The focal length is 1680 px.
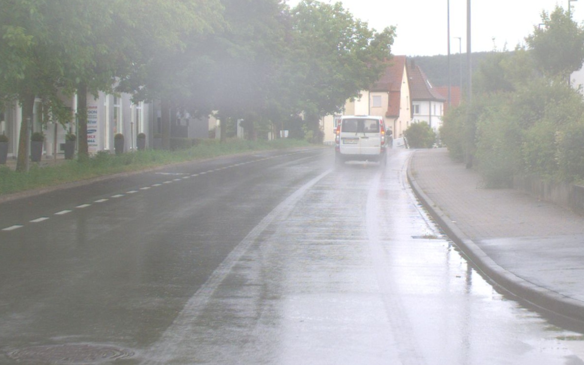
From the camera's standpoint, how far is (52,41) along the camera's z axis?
30608 millimetres

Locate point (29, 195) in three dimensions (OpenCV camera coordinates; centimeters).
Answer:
(-483, 23, 3098)

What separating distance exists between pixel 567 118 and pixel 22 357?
18878 mm

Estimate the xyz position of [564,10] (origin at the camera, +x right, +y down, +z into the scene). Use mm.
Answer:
(9621, -6044, 59212)

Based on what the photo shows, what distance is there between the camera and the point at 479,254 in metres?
19.4

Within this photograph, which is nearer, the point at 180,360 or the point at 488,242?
the point at 180,360

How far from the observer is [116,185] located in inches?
1484

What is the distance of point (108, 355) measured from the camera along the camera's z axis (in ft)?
35.9

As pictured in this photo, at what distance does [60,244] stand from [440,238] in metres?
21.6

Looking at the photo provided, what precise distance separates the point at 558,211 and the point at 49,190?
1126 centimetres

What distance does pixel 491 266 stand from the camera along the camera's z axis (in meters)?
17.9

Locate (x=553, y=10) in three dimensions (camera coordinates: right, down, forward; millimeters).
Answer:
(9238, -6042, 59220)

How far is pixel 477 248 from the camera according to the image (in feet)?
66.6

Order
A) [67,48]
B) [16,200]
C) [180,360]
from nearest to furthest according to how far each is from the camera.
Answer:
[180,360] < [16,200] < [67,48]

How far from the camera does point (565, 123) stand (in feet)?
93.1

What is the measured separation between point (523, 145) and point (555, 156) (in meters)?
3.60

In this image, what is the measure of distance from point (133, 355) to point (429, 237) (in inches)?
479

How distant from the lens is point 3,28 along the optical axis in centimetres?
2907

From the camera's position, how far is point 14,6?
2988 centimetres

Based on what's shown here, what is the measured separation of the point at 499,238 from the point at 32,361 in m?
11.0

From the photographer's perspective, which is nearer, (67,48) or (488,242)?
(488,242)

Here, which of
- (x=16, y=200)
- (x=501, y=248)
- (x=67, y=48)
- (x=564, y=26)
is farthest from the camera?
(x=564, y=26)

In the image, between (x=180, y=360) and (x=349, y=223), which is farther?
(x=349, y=223)
